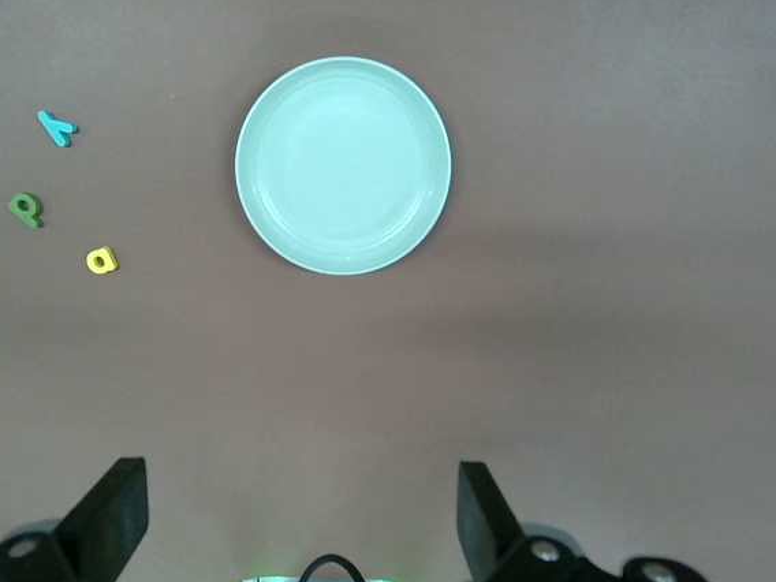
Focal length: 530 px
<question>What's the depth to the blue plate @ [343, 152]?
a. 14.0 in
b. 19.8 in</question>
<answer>b</answer>
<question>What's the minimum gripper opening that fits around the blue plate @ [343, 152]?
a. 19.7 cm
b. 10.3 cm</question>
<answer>a</answer>
